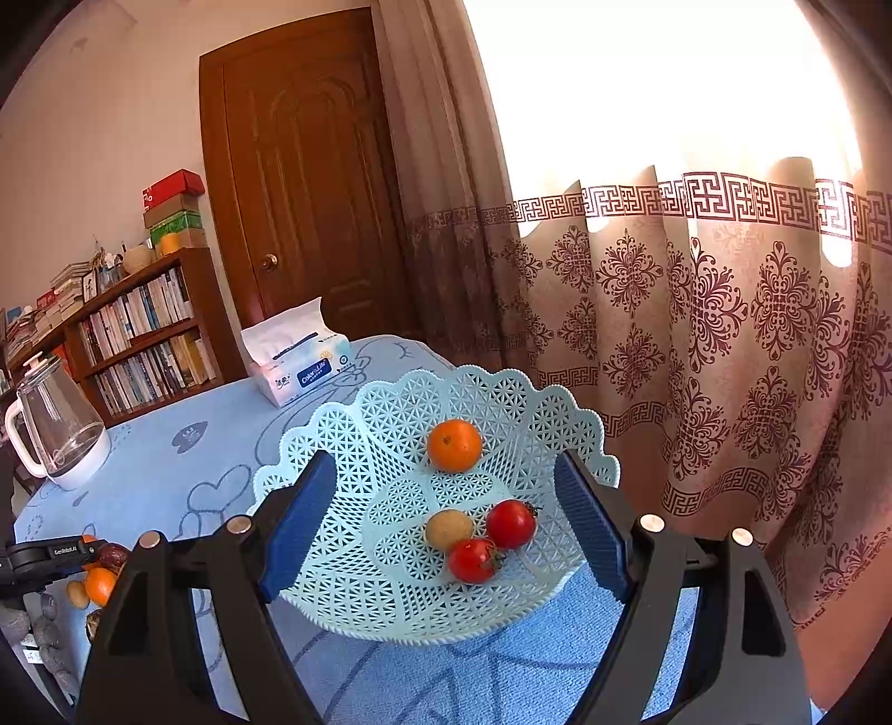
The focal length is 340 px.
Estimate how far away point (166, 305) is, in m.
1.01
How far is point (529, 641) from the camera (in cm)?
12.2
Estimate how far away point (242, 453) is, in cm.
31.3
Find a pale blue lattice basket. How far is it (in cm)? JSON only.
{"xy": [357, 435], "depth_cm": 26.6}
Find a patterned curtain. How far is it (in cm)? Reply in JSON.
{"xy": [725, 346], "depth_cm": 27.5}
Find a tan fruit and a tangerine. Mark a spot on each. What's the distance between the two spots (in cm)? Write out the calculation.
Tan fruit: at (447, 528), depth ≈ 17.7 cm
Tangerine: at (455, 445), depth ≈ 23.3 cm
Gap across the image ≈ 3.7 cm
Depth gap = 23.3 - 17.7 = 5.6 cm
Distance = sqrt(gap across the image^2 + depth gap^2) = sqrt(3.7^2 + 5.6^2) = 6.7 cm
